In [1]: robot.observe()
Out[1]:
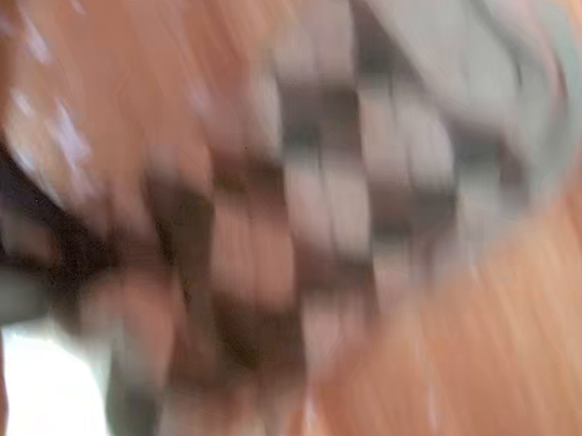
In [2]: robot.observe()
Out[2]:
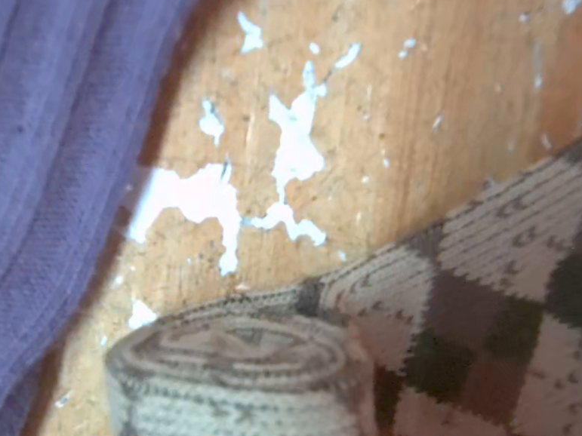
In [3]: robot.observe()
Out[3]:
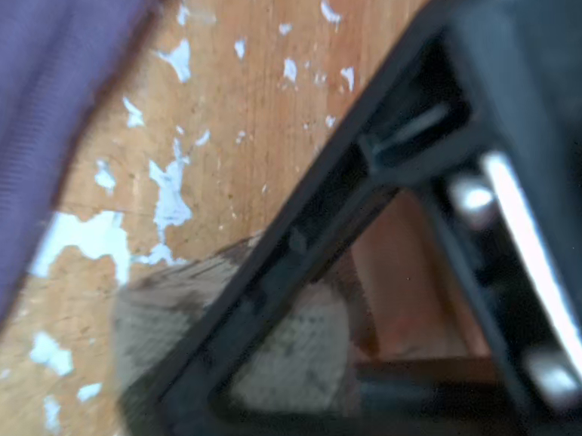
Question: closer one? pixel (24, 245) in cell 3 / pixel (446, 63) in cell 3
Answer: Going with pixel (446, 63) in cell 3.

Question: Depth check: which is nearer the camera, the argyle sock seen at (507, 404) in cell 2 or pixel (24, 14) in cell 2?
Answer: Pixel (24, 14) in cell 2 sits closer.

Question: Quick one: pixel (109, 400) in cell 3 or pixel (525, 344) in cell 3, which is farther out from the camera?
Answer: Pixel (109, 400) in cell 3, by depth.

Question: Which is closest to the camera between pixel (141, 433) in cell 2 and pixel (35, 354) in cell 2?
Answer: Pixel (141, 433) in cell 2 is nearer.

